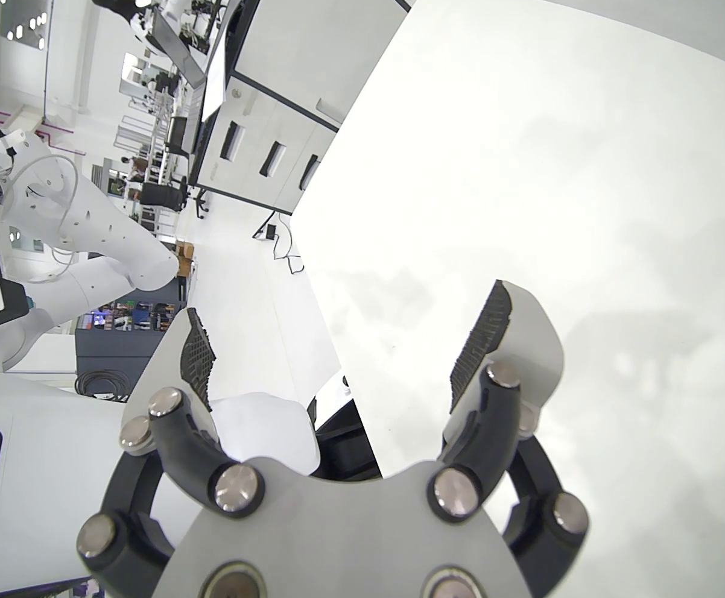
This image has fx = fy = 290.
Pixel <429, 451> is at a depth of 39.5 centimetres.
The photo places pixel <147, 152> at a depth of 461.9 centimetres.
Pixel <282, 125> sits 83.0 centimetres from the camera.
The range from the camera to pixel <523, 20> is 35.4 centimetres.
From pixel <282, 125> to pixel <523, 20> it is 67.5 centimetres.
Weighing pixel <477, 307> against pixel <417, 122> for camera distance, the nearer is pixel <477, 307>.
